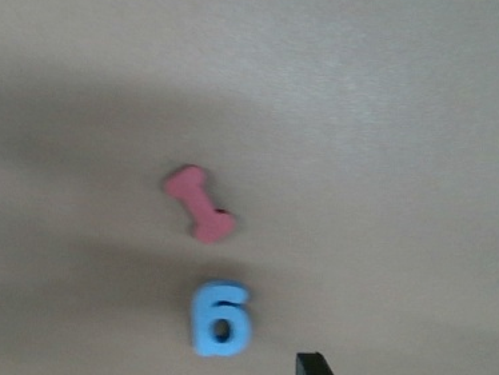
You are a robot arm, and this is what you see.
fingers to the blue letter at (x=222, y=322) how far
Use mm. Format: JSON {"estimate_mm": 73}
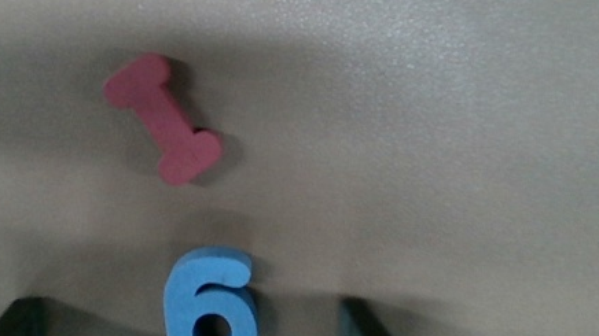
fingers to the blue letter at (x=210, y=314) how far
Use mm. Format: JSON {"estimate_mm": 23}
